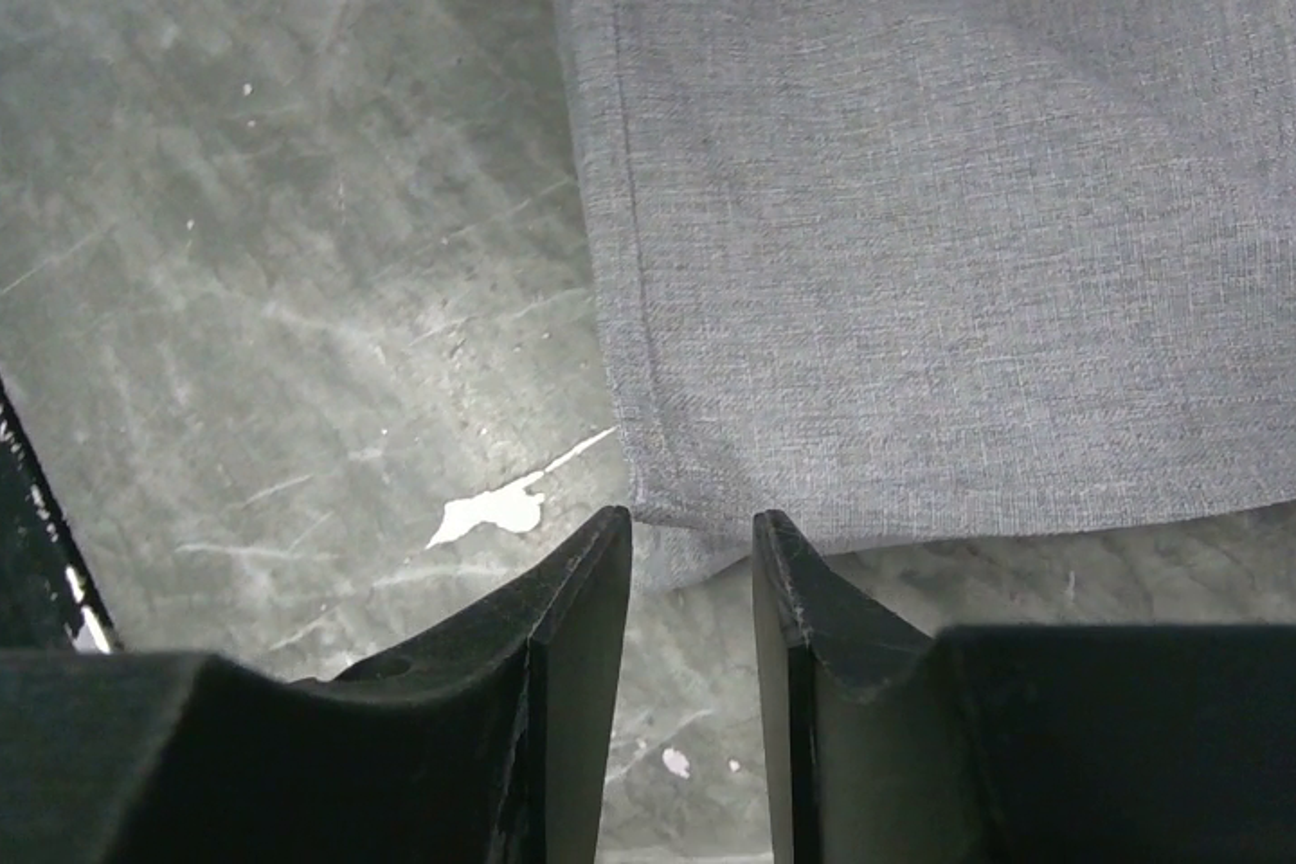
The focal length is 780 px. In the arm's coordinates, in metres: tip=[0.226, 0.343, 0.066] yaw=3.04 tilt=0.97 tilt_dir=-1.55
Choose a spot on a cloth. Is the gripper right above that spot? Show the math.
Cloth: at (1034, 247)
Going straight down, the gripper lands at: (728, 520)
Offset right in the picture ≈ 0.072 m
Offset up in the picture ≈ 0.064 m
Picture right, in the arm's axes = (cos(yaw), sin(yaw)) = (cos(3.04), sin(3.04)) = (-0.995, 0.101)
Picture up, in the arm's axes = (-sin(yaw), cos(yaw)) = (-0.101, -0.995)
Move = offset right · picture right + offset up · picture up = 0.072 · (-0.995, 0.101) + 0.064 · (-0.101, -0.995) = (-0.078, -0.056) m
Goal = tip + move = (0.226, 0.343) + (-0.078, -0.056) = (0.148, 0.287) m
Length of the move = √((-0.078)² + (-0.056)²) = 0.096 m
Lined up (within 0.02 m)? 0.096 ≥ 0.02, so no
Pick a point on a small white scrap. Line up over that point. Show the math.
Small white scrap: at (672, 756)
Going straight down, the gripper lands at: (728, 520)
Offset right in the picture ≈ -0.018 m
Offset up in the picture ≈ -0.062 m
Picture right, in the arm's axes = (cos(yaw), sin(yaw)) = (cos(3.04), sin(3.04)) = (-0.995, 0.101)
Picture up, in the arm's axes = (-sin(yaw), cos(yaw)) = (-0.101, -0.995)
Move = offset right · picture right + offset up · picture up = -0.018 · (-0.995, 0.101) + (-0.062) · (-0.101, -0.995) = (0.024, 0.060) m
Goal = tip + move = (0.226, 0.343) + (0.024, 0.060) = (0.250, 0.403) m
Length of the move = √(0.024² + 0.060²) = 0.065 m
Lined up before moving (within 0.02 m)? 0.065 ≥ 0.02, so no
